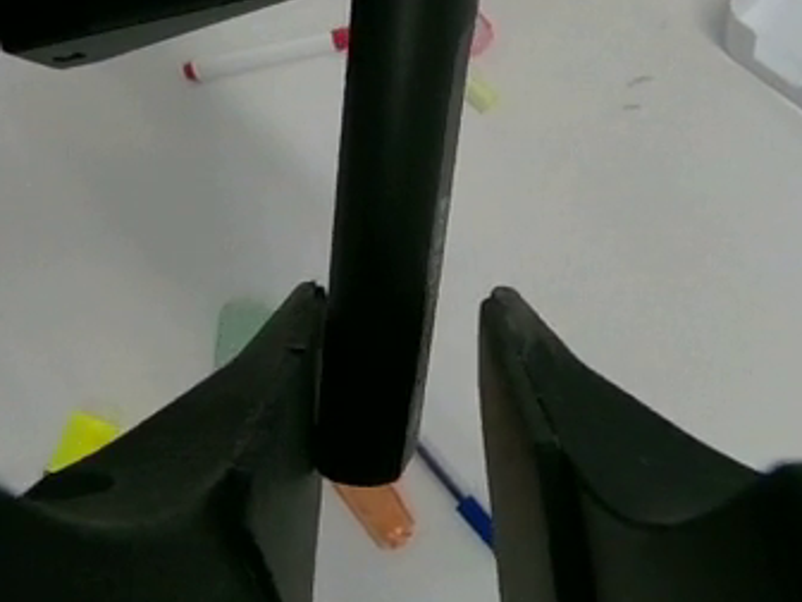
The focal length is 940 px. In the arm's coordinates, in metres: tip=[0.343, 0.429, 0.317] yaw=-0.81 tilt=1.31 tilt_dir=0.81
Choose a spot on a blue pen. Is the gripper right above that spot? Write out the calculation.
Blue pen: pixel (466, 505)
Going straight down, the gripper lands at: (405, 305)
Error right in the image ≈ -0.033 m (measured in the arm's xy plane; from this camera angle, the point appears right of the landing spot)
Error up in the image ≈ 0.003 m
Image right, in the arm's axes = (cos(yaw), sin(yaw)) = (cos(-0.81), sin(-0.81)) = (0.689, -0.724)
Image up, in the arm's axes = (-sin(yaw), cos(yaw)) = (0.724, 0.689)
Move = error right * image right + error up * image up = -0.033 * (0.689, -0.724) + 0.003 * (0.724, 0.689) = (-0.021, 0.026) m
Goal = tip + move = (0.343, 0.429) + (-0.021, 0.026) = (0.322, 0.455) m
Length of the move = sqrt((-0.021)^2 + 0.026^2) = 0.033 m
Lined up (within 0.02 m)? 0.033 >= 0.02, so no
